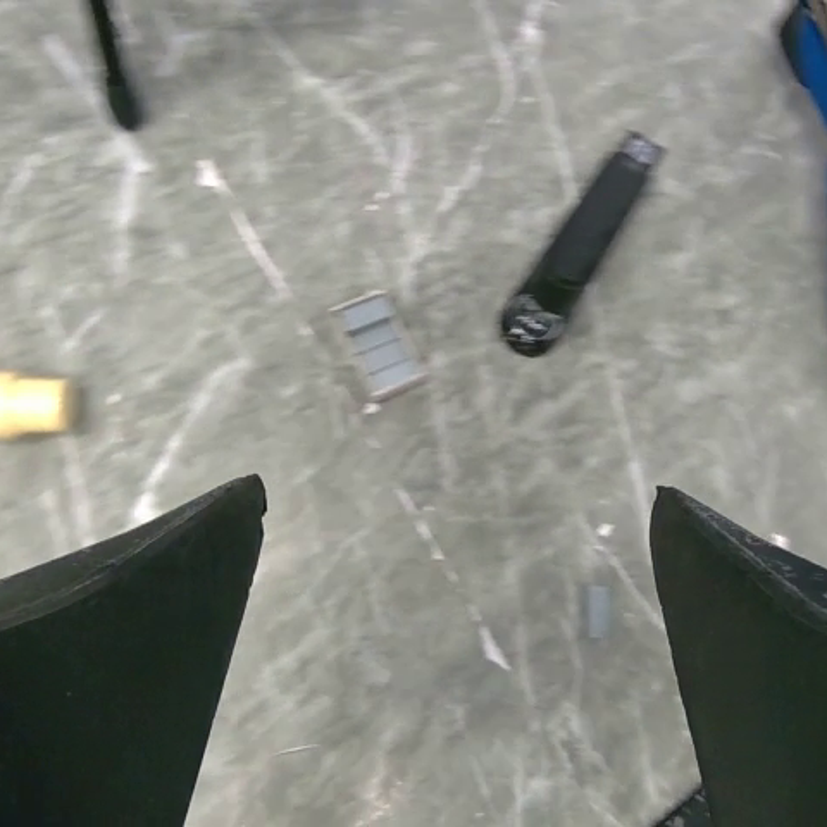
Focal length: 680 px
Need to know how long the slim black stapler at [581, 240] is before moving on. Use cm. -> 15
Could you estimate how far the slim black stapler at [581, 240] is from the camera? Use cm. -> 33
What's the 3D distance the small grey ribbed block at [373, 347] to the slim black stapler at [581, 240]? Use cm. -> 12
